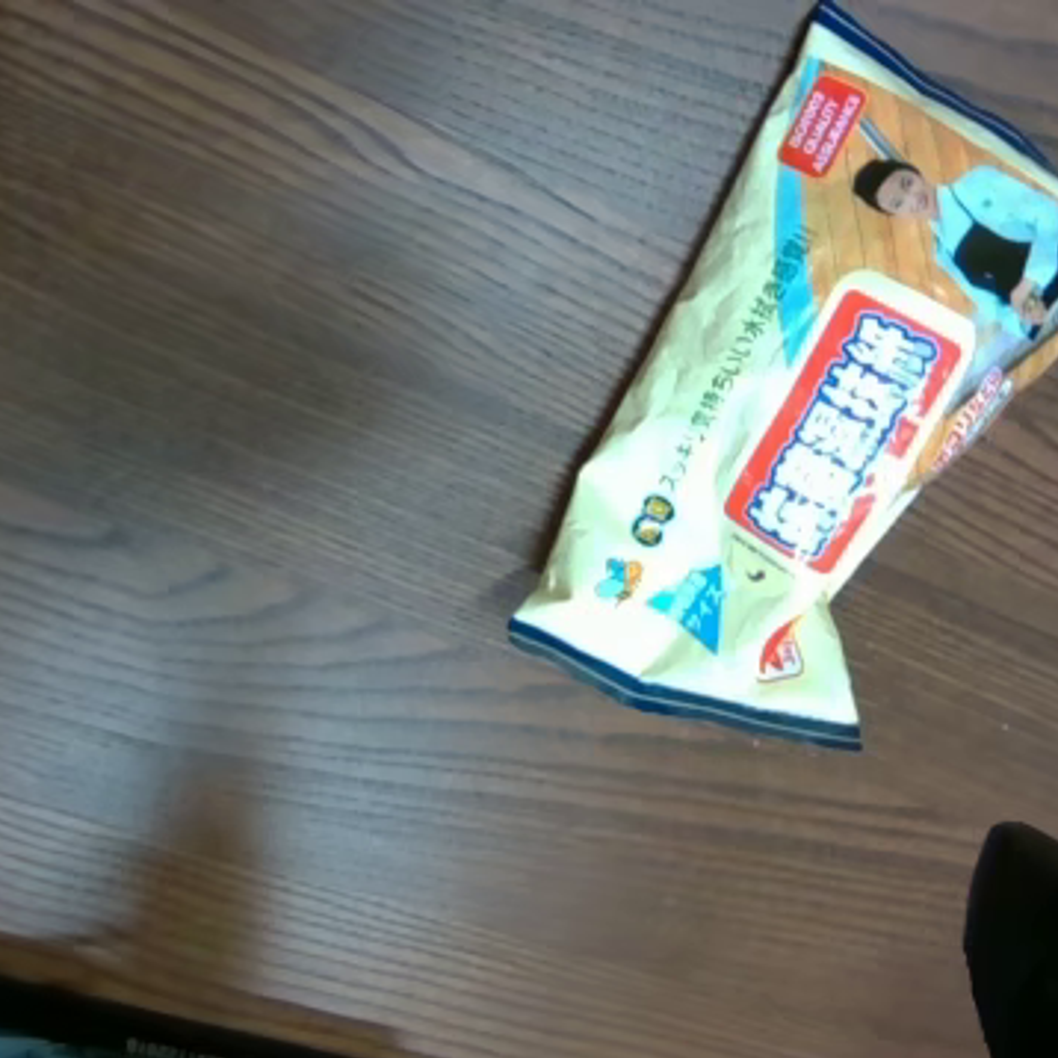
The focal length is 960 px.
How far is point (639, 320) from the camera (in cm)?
33.2
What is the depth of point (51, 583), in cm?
33.6
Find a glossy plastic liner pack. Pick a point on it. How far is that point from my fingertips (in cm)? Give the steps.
Where the fingertips would meet: at (447, 874), depth ≈ 9.5 cm
Glossy plastic liner pack: at (908, 267), depth ≈ 30.2 cm
Ahead = object depth - fingertip depth = 30.2 - 9.5 = 20.7 cm
Right of the fingertips ≈ 14.4 cm
Down from the fingertips ≈ -11.8 cm
Total distance = √(ahead² + right² + down²) = √(20.7² + 14.4² + (-11.8)²) = 27.8 cm
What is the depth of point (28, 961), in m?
0.384
